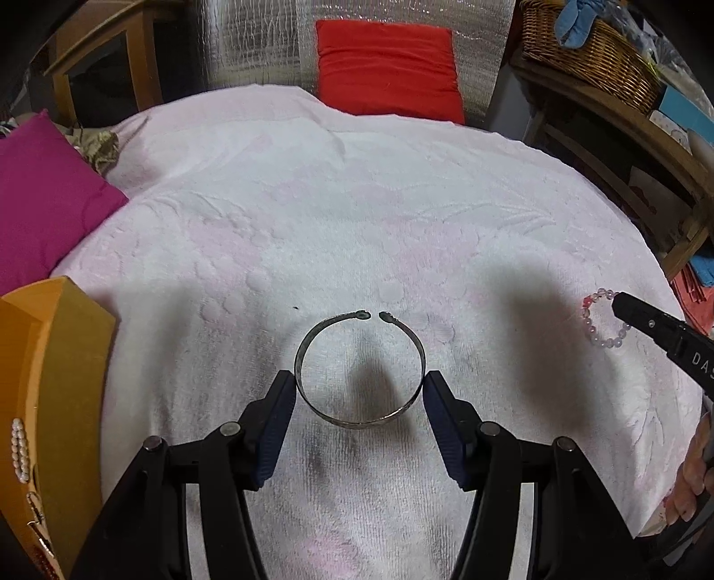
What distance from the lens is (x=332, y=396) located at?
155 mm

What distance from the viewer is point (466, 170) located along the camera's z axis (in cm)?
32.2

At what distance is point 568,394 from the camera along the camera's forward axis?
0.488ft

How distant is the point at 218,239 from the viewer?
216mm

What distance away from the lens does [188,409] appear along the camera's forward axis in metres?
0.137

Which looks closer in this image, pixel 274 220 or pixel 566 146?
pixel 274 220

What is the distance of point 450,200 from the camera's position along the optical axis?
0.266 metres

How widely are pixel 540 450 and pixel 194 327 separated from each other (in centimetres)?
20.7

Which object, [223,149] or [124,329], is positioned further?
[223,149]

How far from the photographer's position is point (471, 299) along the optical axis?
0.193m

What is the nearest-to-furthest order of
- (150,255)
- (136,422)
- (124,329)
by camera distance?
(136,422) → (124,329) → (150,255)

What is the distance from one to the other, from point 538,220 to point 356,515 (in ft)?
1.115

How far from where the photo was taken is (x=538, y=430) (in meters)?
0.136

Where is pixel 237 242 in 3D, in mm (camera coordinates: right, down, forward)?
(-102, -54, 216)

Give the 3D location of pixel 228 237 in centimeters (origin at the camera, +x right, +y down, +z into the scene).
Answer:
(-11.3, -6.1, 21.9)

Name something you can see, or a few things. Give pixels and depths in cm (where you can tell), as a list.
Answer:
- bead bracelet (600, 319)
- silver open cuff bangle (359, 368)
- white towel (357, 201): 25.4 cm
- orange jewelry box (49, 393)
- red cushion (388, 67)
- wicker basket (589, 49)

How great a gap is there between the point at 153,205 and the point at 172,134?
0.205 meters

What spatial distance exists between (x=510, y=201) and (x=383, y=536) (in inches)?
13.89
